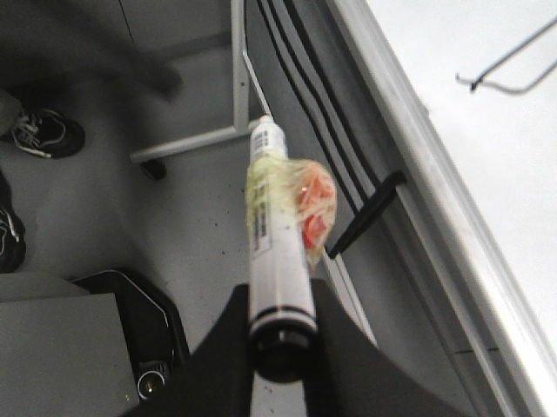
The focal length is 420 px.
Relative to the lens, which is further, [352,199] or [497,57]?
[352,199]

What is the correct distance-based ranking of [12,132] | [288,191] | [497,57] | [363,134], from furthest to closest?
[12,132] > [363,134] > [497,57] > [288,191]

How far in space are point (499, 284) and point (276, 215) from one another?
0.585 ft

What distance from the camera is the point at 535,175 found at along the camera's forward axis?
0.740 feet

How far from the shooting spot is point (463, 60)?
0.250 metres

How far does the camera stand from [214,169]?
1203 millimetres

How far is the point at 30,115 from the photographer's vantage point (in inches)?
45.16

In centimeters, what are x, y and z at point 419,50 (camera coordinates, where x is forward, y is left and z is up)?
(26.9, -8.6, 9.4)

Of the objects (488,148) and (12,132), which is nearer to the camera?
(488,148)

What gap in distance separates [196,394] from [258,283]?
1.36 inches

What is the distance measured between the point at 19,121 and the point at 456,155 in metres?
1.198

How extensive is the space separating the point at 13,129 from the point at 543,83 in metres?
1.263

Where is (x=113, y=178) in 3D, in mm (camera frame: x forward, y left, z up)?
(1172, 461, 58)

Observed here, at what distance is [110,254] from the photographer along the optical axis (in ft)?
3.598

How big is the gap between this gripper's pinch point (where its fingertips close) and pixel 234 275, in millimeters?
1012

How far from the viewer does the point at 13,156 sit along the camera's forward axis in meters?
1.173

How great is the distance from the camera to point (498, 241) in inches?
9.44

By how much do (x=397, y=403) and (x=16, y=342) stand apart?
611 millimetres

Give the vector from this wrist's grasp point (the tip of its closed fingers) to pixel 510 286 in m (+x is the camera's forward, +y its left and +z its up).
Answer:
(0.118, -0.124, -0.016)

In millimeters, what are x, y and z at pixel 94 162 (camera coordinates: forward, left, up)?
(1184, 518, 104)

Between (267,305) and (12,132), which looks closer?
(267,305)

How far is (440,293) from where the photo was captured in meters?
0.375

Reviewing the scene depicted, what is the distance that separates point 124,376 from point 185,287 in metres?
0.348

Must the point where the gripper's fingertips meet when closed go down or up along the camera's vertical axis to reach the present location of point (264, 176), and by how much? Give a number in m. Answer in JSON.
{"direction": "up", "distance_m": 0.039}

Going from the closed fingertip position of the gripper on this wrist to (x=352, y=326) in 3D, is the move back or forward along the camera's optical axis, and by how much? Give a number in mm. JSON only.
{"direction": "back", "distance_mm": 28}

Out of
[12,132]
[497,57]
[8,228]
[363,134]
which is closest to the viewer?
[497,57]

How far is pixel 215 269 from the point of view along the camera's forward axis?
110.8 centimetres
